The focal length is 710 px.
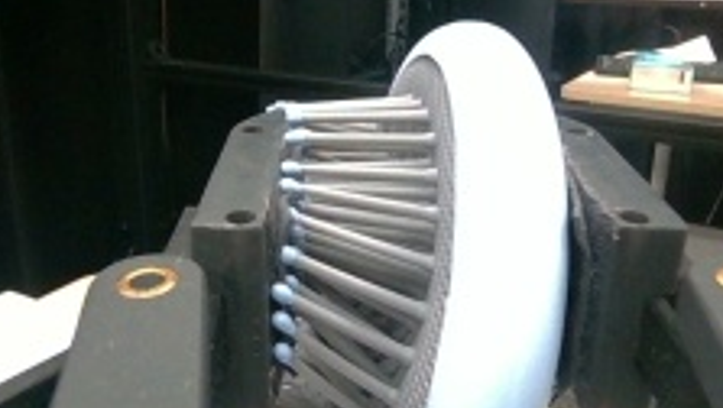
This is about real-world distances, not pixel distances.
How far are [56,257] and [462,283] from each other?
1.628m

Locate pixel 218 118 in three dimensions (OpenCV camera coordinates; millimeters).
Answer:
(-312, -189, 1526)

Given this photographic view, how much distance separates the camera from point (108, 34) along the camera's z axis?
58.57 inches

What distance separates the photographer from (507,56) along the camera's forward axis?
9.7cm

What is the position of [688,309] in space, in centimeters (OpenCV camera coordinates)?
(3.3, 1.1, 7.3)

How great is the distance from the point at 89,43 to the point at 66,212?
0.375 meters

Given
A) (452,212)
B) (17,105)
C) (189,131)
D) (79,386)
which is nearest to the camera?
(79,386)

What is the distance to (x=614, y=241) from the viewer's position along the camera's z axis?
78 mm

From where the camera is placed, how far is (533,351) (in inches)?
3.15

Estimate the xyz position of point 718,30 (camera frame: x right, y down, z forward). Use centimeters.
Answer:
(79.2, -38.6, 154.5)

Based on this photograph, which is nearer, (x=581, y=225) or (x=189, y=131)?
(x=581, y=225)

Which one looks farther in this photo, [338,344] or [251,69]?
[251,69]

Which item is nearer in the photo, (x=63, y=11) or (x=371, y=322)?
(x=371, y=322)

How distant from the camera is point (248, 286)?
8.0cm

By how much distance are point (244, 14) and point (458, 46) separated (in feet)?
4.678

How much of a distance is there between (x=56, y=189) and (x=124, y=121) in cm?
20.6

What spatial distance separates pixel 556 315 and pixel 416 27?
2.070m

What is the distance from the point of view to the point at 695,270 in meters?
0.075

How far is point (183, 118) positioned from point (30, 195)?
35.6cm

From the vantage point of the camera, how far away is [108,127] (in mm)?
1566

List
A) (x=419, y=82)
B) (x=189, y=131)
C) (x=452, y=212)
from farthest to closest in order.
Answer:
(x=189, y=131) > (x=419, y=82) > (x=452, y=212)

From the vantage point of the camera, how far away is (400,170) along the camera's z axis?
101 millimetres

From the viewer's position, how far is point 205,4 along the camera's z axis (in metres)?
1.473
